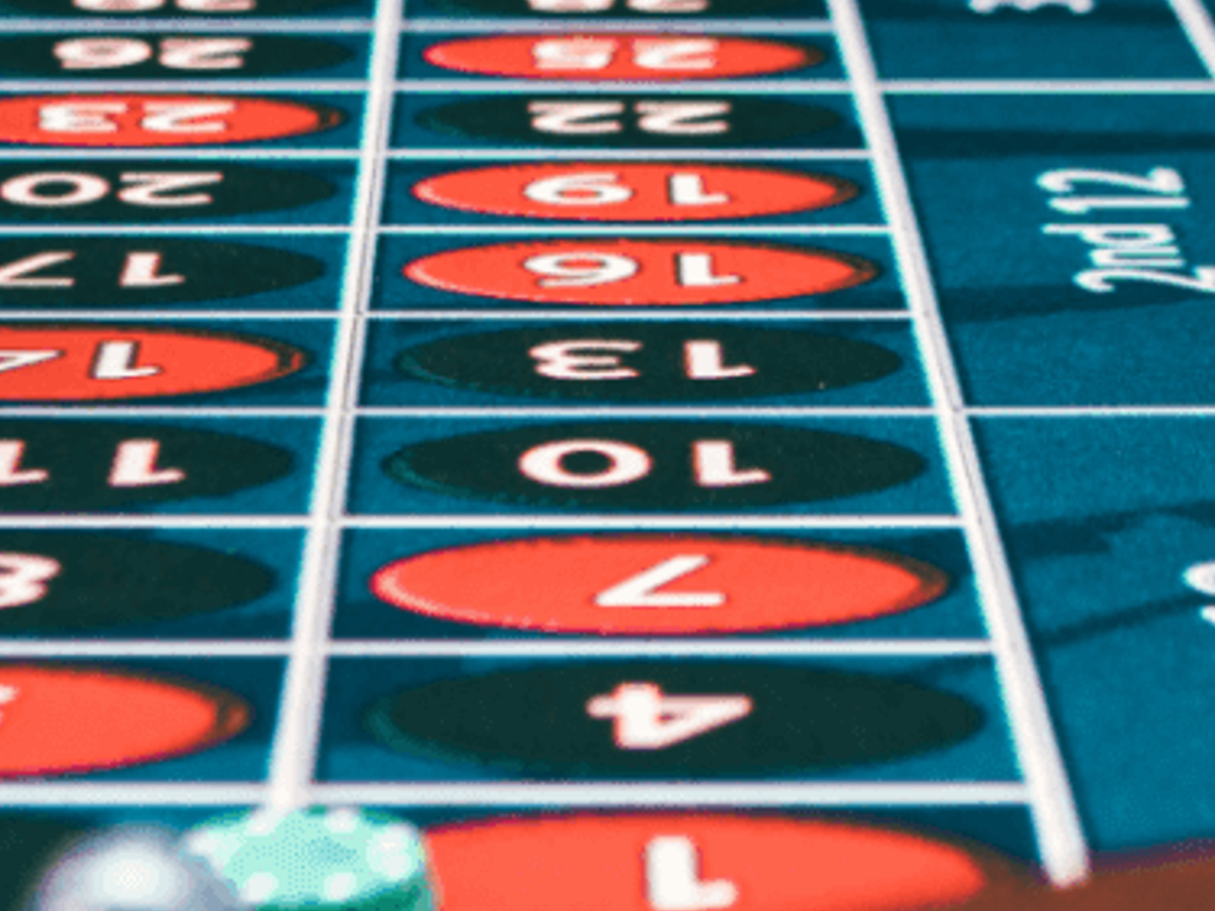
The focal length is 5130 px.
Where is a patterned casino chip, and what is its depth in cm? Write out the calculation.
Position in the image: (322, 873)
Opposite edges: (183, 841), (435, 899)
Span in the image = sqrt((435 - 183)^2 + (899 - 841)^2) = 259 px
Real span ≈ 3.9 cm
Distance = focal length * real span / span in the image = 5130 * 3.9 / 259 = 77.2 cm
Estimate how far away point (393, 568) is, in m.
0.92
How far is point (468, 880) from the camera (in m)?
0.80
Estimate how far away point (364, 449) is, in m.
0.99
